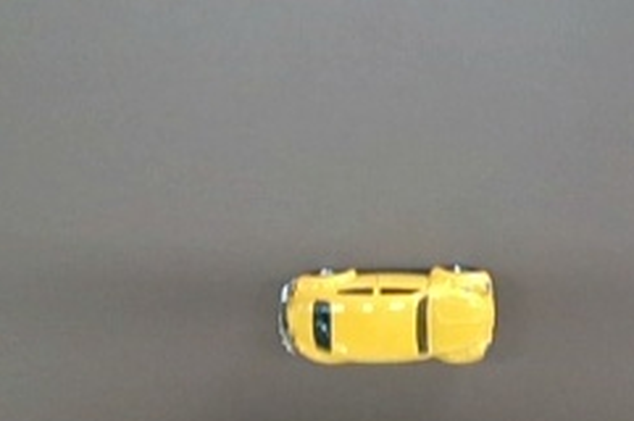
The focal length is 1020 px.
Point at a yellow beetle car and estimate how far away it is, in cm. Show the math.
Position in the image: (395, 314)
Edge pixels: (279, 317), (492, 313)
Size in the image = √((492 - 279)² + (317 - 313)²) = 213 px
Physical size ≈ 10.8 cm
Distance = focal length × physical size / size in the image = 1020 × 10.8 / 213 = 51.7 cm
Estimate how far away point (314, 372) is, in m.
0.543
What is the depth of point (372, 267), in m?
0.531
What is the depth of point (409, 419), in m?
0.548
